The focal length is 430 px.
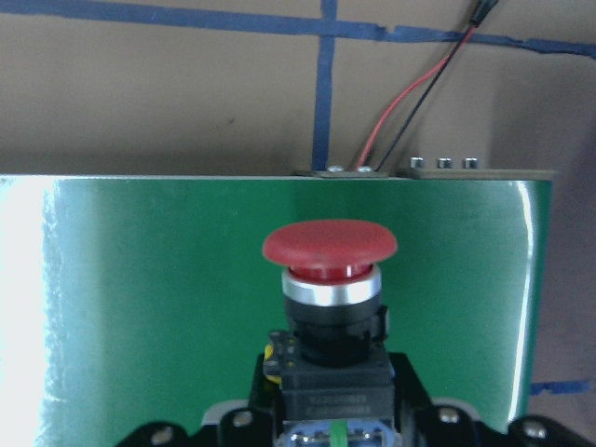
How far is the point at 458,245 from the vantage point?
0.218 metres

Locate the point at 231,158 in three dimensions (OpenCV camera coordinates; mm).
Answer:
(-42, -39, 263)

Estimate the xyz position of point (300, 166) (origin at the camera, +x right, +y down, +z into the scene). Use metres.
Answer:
(0.000, -0.036, 0.270)

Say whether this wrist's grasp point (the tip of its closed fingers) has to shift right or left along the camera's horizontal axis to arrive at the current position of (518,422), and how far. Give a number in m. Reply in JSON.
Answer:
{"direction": "right", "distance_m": 0.043}

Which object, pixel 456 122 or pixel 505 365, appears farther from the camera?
pixel 456 122

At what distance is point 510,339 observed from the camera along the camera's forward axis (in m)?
0.230

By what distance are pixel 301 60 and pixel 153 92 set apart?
0.292 ft

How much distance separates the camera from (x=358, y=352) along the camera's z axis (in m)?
0.138

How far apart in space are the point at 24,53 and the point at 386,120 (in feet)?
0.697

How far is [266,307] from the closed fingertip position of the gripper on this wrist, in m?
0.058

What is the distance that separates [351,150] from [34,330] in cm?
19.5

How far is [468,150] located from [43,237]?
0.248m

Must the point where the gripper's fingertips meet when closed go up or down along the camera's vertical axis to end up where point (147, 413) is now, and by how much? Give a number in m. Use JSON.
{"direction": "down", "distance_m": 0.033}

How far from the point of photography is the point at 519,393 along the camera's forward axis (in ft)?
0.772

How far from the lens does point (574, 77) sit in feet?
0.941

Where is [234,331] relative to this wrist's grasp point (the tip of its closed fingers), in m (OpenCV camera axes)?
(-0.043, -0.006, 0.048)

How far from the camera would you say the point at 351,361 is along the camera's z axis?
0.138 meters

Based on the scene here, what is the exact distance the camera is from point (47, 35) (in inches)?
9.40

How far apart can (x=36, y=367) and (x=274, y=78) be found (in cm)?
19.5

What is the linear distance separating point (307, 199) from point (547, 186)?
0.124 metres

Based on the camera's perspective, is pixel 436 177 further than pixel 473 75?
No

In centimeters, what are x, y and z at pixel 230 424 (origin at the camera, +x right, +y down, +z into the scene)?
(-1.8, 5.1, 11.0)

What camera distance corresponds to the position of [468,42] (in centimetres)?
27.3

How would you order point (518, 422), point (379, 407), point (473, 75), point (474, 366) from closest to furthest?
point (518, 422) → point (379, 407) → point (474, 366) → point (473, 75)

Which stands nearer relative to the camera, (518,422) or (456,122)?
(518,422)

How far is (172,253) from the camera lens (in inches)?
7.80

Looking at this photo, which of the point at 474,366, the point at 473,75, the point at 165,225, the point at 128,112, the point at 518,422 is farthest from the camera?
the point at 473,75
